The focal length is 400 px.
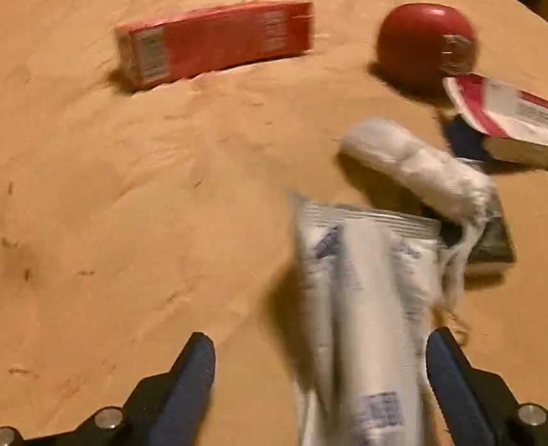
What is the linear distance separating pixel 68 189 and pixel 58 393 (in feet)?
0.301

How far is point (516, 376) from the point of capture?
0.135 m

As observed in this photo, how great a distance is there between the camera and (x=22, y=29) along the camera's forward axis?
285 mm

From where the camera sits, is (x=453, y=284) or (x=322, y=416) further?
(x=453, y=284)

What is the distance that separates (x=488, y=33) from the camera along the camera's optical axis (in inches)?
17.19

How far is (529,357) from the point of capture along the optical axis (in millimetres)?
141

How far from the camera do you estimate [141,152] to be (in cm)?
18.4

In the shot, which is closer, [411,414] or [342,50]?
[411,414]

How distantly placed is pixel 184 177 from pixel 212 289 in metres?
0.058

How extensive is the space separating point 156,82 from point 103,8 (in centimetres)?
18.9

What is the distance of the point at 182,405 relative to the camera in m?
0.088

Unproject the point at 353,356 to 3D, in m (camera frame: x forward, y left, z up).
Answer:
(0.101, -0.021, -0.036)

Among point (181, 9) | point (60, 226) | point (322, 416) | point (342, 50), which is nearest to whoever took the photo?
point (322, 416)

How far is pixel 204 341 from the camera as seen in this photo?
0.363 feet

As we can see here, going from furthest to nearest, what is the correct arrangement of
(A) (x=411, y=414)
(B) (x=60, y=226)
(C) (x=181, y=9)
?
(C) (x=181, y=9), (B) (x=60, y=226), (A) (x=411, y=414)

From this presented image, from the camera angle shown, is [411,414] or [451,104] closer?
[411,414]

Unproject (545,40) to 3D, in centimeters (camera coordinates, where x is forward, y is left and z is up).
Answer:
(51.2, -46.0, 32.9)

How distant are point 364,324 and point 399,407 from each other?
0.085 ft

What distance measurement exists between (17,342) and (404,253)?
151 mm

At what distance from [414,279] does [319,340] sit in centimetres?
4.4

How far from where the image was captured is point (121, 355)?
125mm

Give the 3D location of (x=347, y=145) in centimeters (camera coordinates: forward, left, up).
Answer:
(20.0, -3.8, 4.1)

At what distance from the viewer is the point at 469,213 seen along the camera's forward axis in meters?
0.161
